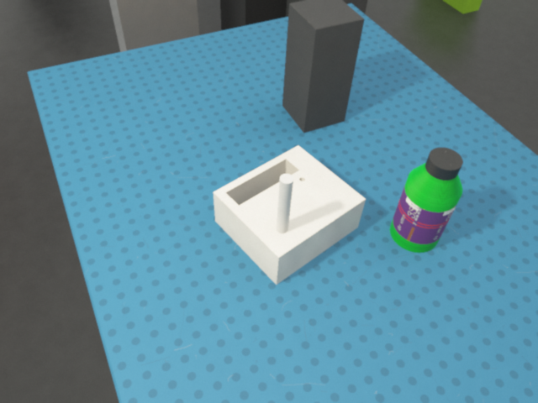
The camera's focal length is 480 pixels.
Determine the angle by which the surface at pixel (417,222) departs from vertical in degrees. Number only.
0
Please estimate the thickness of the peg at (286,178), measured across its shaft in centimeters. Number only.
1
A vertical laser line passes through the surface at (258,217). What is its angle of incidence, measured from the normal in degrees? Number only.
0
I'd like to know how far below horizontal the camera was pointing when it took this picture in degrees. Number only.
48
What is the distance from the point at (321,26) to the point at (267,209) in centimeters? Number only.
21
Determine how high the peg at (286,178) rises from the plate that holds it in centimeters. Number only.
7
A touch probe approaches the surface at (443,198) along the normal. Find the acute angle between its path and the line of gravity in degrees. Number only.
59
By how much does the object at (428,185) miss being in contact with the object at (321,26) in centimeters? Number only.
16
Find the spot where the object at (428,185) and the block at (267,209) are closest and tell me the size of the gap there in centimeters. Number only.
3
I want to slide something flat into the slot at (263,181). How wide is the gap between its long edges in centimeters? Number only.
2
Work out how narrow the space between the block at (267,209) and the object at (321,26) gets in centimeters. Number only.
7
